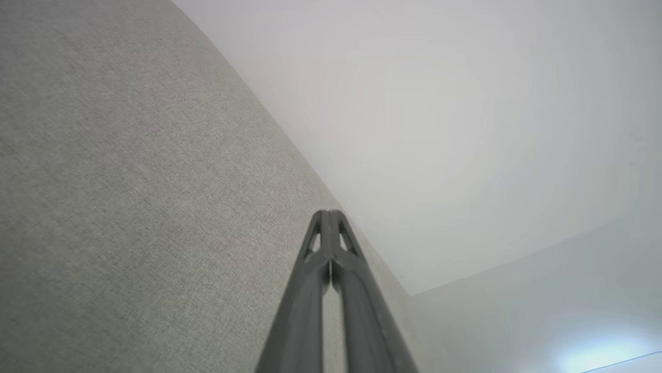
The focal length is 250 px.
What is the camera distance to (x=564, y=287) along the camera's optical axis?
79.5 cm

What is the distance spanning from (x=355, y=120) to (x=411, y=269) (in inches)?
20.74

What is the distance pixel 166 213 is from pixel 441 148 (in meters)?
0.582

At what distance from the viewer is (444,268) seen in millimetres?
808

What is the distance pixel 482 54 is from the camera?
49.9cm

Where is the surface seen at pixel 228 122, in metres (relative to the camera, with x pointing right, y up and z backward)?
(-0.124, 0.066, -0.315)

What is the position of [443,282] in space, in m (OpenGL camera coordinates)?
(0.379, -0.355, -0.842)

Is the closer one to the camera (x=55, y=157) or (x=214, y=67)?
(x=55, y=157)

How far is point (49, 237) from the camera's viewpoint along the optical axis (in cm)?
13.1

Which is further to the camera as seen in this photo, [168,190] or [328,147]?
[328,147]

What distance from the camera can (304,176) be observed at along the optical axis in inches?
16.01

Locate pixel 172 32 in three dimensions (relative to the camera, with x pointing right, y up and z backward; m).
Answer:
(-0.206, 0.188, -0.331)

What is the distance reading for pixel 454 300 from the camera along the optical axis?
34.56 inches

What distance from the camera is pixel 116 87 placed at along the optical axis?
0.693ft

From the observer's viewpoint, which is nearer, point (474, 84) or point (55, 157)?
point (55, 157)

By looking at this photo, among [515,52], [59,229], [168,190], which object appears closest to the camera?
[59,229]

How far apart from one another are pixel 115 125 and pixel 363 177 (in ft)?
1.790

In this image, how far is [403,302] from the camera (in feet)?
1.612

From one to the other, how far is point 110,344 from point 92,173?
0.104 metres

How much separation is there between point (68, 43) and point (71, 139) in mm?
100

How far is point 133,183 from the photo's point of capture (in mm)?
181

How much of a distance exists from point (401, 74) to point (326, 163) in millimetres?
270

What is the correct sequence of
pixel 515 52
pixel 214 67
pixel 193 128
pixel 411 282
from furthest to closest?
pixel 411 282
pixel 515 52
pixel 214 67
pixel 193 128
